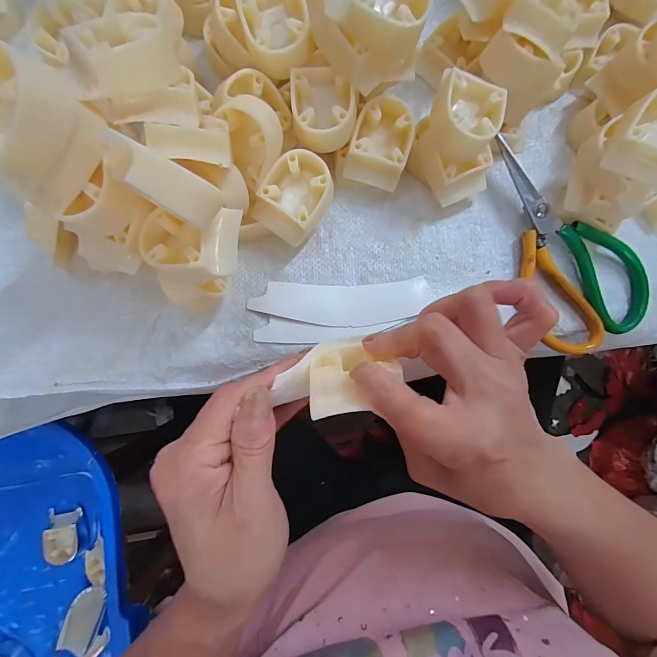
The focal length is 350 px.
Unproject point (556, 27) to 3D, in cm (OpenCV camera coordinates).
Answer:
(15.8, -20.9, 25.1)

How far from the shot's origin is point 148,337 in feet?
0.882

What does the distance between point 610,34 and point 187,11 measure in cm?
36.8

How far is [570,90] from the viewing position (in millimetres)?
326

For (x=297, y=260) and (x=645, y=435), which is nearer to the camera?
(x=297, y=260)

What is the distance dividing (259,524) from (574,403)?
3.691 feet

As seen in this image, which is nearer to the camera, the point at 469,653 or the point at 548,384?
the point at 469,653

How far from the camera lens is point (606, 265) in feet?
0.994

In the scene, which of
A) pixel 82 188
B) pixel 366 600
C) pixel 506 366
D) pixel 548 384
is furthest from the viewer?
pixel 548 384

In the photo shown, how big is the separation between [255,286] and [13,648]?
620 millimetres

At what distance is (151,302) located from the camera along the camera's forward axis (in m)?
0.271

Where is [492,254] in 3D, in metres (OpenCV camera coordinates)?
(0.139, -0.063, 0.300)

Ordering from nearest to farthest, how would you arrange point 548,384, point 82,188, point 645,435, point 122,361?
point 82,188
point 122,361
point 548,384
point 645,435

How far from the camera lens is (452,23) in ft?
1.015

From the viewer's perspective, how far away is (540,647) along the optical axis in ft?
0.583

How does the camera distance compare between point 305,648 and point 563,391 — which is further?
point 563,391

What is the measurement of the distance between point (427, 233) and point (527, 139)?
0.130 m

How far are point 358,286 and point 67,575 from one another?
57.5cm

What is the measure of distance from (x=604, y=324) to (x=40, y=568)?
0.740 m

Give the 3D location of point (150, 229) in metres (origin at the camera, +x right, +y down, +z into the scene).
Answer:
(-0.113, -0.062, 0.220)

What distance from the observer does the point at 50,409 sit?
29.9cm

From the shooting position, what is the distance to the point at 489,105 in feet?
0.856

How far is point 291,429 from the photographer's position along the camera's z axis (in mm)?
359
